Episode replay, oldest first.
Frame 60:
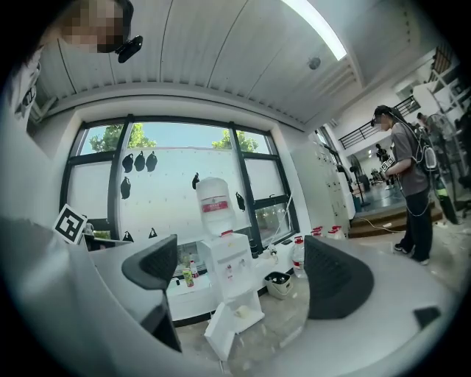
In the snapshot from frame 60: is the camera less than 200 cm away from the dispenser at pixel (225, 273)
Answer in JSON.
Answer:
{"answer": true}
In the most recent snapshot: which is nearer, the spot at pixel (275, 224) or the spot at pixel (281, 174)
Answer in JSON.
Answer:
{"answer": "spot at pixel (275, 224)"}
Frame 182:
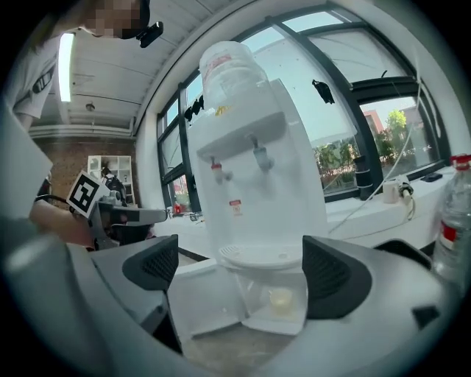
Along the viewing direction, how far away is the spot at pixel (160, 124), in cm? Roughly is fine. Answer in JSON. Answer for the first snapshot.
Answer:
{"answer_cm": 148}
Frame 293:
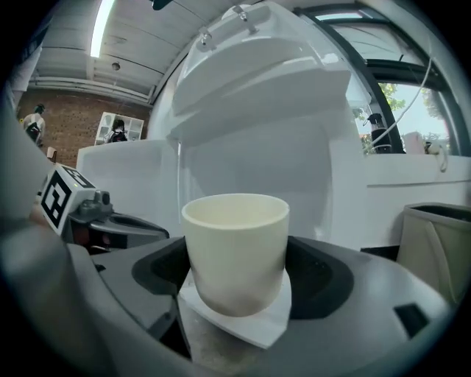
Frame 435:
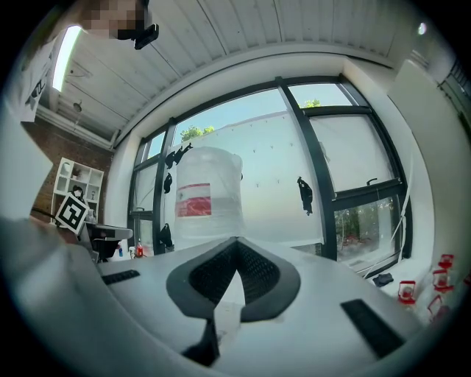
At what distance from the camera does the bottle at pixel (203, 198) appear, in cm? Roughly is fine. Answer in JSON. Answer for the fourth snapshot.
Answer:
{"answer_cm": 34}
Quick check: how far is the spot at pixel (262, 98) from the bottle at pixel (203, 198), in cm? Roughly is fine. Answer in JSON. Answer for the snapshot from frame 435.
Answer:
{"answer_cm": 149}
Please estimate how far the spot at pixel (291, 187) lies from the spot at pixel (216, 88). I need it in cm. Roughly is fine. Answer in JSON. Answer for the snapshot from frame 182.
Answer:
{"answer_cm": 42}
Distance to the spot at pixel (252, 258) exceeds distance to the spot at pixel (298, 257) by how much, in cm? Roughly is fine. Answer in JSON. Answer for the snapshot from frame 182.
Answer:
{"answer_cm": 4}
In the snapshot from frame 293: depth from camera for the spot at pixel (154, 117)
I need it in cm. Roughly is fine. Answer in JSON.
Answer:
{"answer_cm": 189}
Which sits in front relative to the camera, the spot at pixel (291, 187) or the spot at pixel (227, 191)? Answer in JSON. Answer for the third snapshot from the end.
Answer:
{"answer": "spot at pixel (291, 187)"}
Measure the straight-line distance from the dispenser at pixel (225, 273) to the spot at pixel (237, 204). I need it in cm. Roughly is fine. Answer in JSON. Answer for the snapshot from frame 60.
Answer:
{"answer_cm": 99}
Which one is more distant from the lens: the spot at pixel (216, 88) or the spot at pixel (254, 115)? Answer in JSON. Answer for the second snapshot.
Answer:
{"answer": "spot at pixel (216, 88)"}
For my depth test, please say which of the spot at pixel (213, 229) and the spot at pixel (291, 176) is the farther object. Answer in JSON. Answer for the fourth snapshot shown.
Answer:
{"answer": "spot at pixel (291, 176)"}
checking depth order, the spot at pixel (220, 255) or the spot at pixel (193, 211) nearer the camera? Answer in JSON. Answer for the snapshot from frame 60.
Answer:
{"answer": "spot at pixel (220, 255)"}
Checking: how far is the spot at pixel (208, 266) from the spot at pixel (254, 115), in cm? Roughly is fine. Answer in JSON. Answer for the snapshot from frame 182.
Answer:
{"answer_cm": 44}
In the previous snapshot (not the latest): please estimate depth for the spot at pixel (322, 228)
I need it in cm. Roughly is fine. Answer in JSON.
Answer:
{"answer_cm": 11}
